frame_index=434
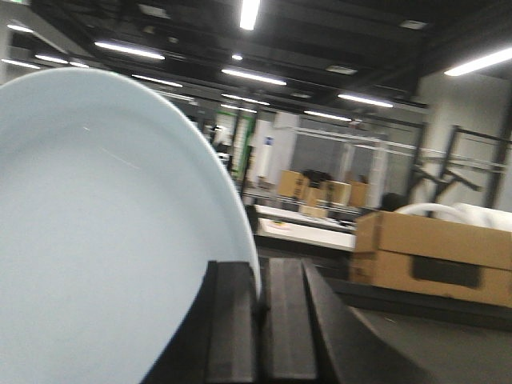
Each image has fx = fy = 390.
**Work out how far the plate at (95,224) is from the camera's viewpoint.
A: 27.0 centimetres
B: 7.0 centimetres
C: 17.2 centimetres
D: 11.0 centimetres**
C

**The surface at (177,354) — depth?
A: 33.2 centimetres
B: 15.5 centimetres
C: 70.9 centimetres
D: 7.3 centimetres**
D

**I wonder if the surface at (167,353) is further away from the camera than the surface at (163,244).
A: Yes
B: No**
B

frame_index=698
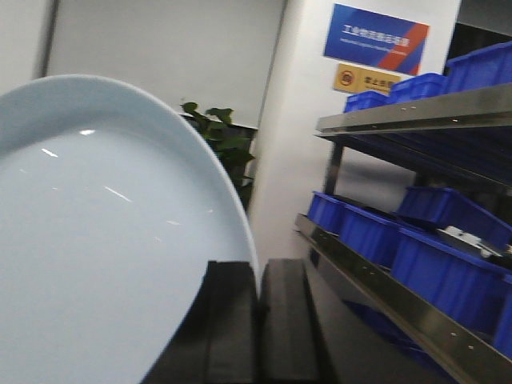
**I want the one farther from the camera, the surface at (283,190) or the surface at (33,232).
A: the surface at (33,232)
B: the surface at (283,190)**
B

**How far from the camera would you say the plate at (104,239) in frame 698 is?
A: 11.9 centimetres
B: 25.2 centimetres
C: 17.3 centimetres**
C

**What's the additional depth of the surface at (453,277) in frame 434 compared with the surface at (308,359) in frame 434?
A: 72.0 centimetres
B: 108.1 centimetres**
B

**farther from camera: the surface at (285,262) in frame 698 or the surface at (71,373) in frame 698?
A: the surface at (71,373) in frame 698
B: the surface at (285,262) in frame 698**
A

